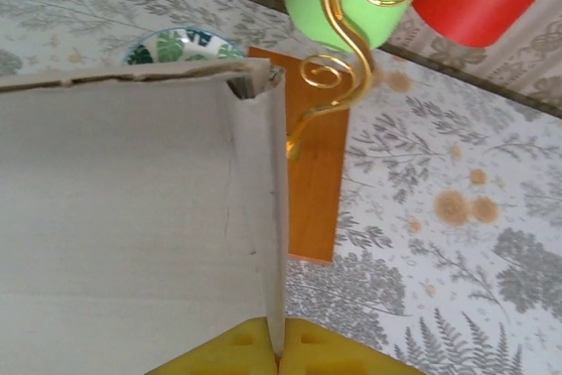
Sliding the patterned bowl at <183, 46> over to the orange block at <314, 180> would move it in the image in this vertical direction: down.
As viewed by the camera, the gripper fingers sit, relative to the patterned bowl at <183, 46>, on the right.
Carrying the patterned bowl at <183, 46> to the orange block at <314, 180> means a horizontal move to the right in the frame.
